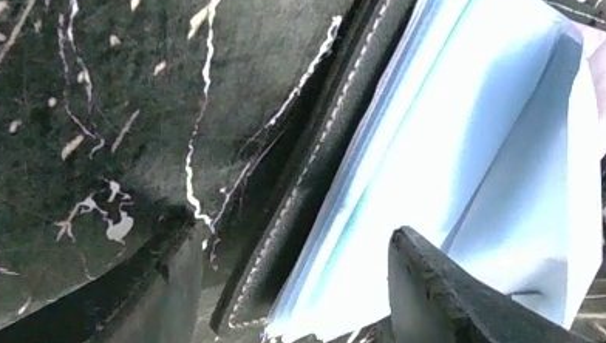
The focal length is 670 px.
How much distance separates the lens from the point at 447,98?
0.504 ft

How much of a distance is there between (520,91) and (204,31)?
86mm

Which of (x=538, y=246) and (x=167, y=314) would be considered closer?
(x=167, y=314)

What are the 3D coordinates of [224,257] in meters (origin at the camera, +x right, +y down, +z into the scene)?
(-0.020, 0.022, 0.170)

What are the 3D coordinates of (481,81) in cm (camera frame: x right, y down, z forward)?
(4.2, -2.1, 15.5)

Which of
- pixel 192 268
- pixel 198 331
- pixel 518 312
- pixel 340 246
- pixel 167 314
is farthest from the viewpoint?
pixel 198 331

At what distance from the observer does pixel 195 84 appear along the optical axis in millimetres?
118

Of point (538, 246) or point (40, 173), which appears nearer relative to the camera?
point (40, 173)

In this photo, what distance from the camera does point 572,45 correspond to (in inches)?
6.17

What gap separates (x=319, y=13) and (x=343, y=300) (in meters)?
0.089

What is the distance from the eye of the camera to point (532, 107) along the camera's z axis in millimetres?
162

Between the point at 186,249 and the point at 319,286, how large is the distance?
0.055 m

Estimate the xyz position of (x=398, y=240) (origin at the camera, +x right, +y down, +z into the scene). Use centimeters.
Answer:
(1.9, 1.4, 13.3)

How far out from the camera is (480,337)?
8.3 cm

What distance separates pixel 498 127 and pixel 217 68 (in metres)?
0.079

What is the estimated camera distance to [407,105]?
0.151m

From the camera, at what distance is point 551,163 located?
154mm

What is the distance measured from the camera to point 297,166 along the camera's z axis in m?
0.154

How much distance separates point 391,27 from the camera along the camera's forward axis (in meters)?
0.139

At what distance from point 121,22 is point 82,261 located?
0.184ft

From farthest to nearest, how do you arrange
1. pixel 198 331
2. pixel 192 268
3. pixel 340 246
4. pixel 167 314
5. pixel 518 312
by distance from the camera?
pixel 198 331 > pixel 340 246 > pixel 192 268 > pixel 167 314 > pixel 518 312

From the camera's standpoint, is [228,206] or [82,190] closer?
[82,190]
